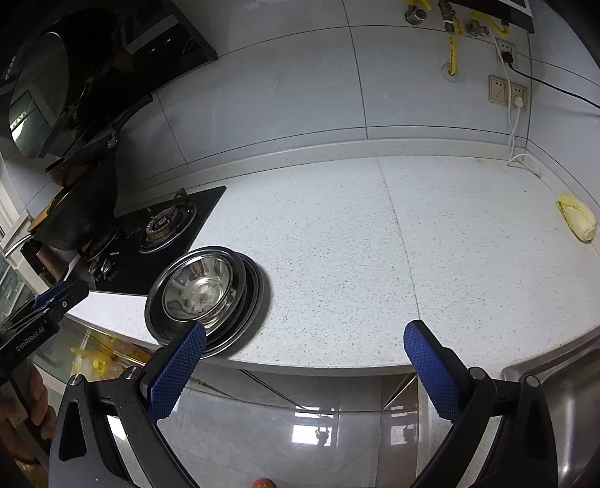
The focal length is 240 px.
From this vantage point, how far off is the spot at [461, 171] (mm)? 480 millimetres
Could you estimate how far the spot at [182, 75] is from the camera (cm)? 48.6 centimetres
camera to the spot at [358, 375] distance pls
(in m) 0.258 metres
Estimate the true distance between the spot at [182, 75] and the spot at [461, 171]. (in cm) 79.4 centimetres
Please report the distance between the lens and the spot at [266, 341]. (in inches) 11.5 inches
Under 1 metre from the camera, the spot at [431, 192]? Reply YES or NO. YES
